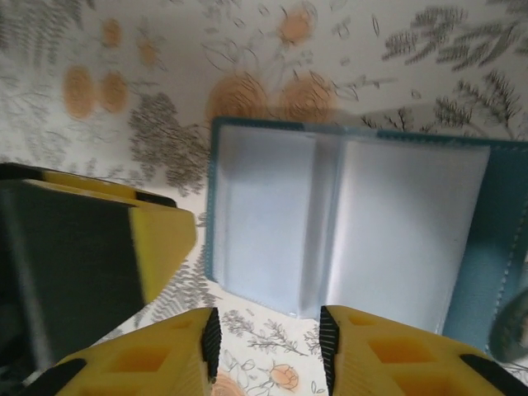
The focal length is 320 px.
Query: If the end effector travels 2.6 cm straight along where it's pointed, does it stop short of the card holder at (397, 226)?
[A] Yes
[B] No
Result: A
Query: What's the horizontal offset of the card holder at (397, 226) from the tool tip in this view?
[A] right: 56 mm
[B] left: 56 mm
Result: A
